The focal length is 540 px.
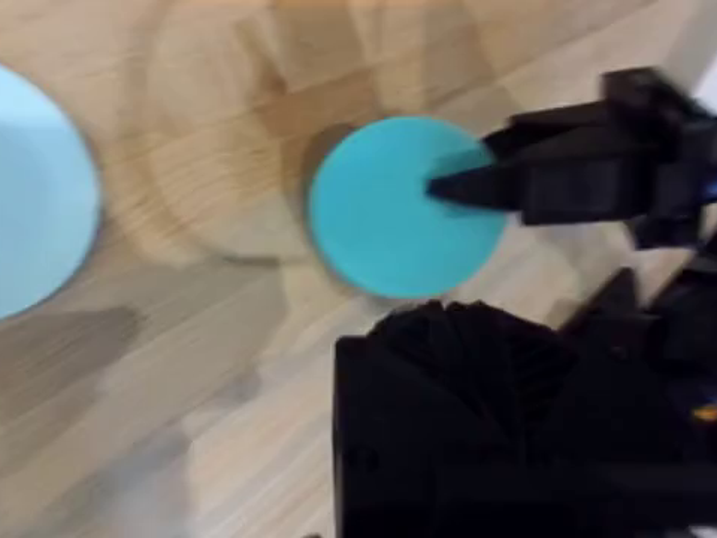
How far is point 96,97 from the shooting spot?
256 millimetres

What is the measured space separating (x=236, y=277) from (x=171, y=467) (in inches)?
4.41

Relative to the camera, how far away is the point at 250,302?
32.0 cm

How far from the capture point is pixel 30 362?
0.246 metres

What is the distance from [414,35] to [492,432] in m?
0.326

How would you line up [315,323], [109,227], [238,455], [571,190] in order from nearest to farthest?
[109,227]
[571,190]
[238,455]
[315,323]

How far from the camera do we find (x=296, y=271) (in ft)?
1.116

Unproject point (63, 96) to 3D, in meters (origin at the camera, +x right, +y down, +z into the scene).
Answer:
(-0.138, -0.081, 0.246)

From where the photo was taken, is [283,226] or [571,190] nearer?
[571,190]

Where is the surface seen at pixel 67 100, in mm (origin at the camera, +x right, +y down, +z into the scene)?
(-137, -79, 247)

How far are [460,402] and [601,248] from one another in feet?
1.627

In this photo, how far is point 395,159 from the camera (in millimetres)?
316

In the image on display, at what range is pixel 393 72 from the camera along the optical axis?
0.380 meters

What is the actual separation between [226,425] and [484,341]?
198mm

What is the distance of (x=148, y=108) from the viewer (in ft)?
0.894

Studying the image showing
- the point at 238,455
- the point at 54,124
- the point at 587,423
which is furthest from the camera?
the point at 238,455

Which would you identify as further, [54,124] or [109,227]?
[109,227]

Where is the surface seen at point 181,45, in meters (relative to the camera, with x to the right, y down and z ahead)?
(-0.093, -0.117, 0.281)

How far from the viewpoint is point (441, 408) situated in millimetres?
143

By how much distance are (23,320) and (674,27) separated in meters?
0.740

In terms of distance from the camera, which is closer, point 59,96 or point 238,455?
point 59,96

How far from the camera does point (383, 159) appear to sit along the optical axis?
0.315 metres

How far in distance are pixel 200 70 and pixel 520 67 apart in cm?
29.7
